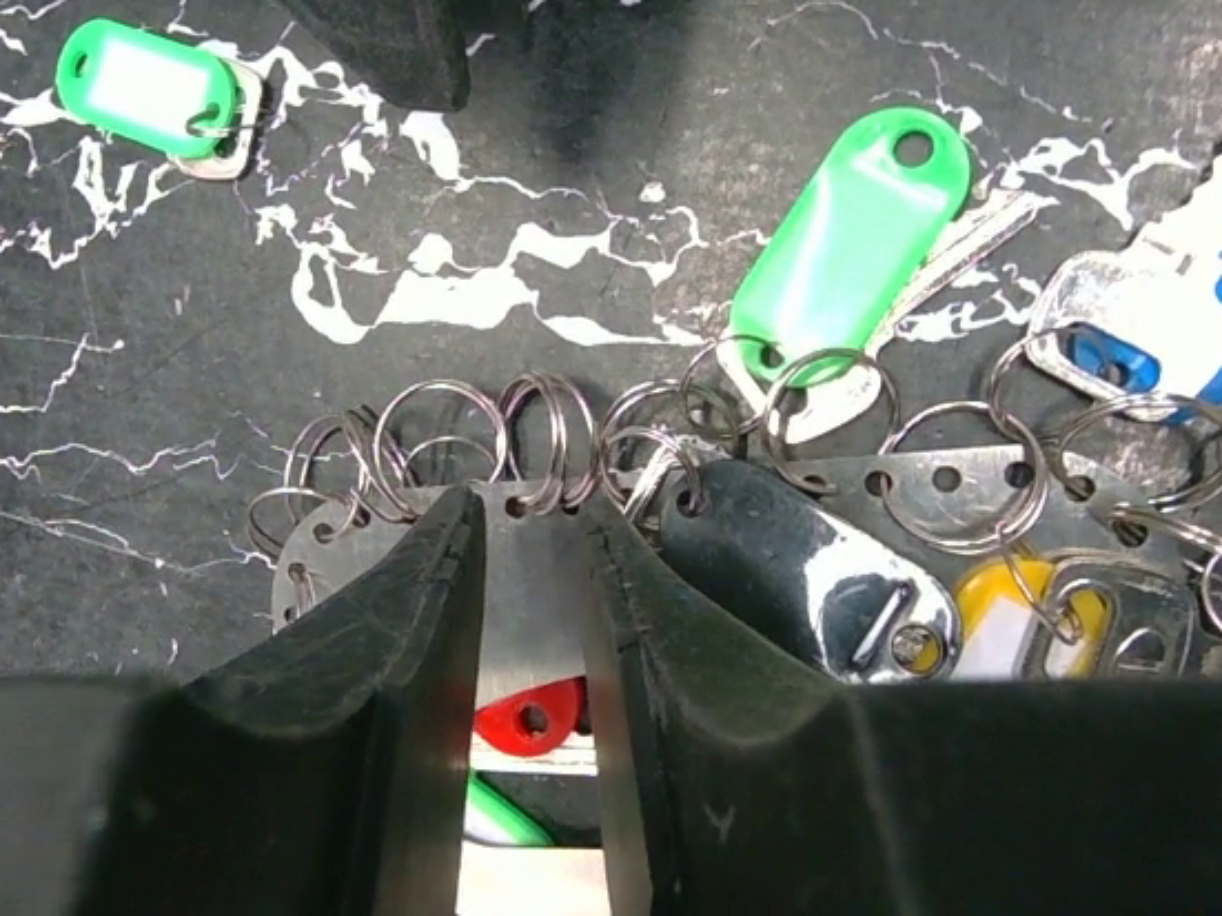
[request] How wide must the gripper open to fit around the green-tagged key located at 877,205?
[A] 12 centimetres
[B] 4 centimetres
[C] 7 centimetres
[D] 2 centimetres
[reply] D
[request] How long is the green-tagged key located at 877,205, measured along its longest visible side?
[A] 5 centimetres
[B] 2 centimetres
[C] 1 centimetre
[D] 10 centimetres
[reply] A
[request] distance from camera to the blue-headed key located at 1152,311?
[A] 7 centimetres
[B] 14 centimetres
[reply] B
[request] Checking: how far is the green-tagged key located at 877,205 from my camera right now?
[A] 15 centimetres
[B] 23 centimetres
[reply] A
